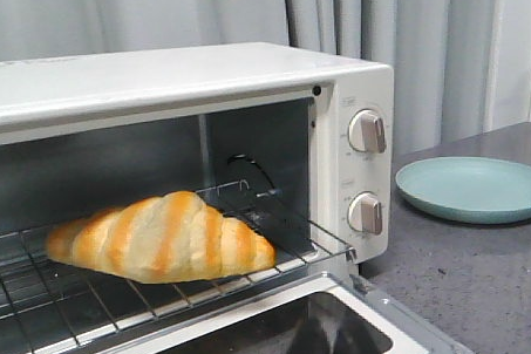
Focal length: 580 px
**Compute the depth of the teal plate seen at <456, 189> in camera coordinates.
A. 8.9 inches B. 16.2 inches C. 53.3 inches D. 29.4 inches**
D

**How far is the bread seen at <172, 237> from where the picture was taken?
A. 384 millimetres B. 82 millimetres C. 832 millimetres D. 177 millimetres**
A

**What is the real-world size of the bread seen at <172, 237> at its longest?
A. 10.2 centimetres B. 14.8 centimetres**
B

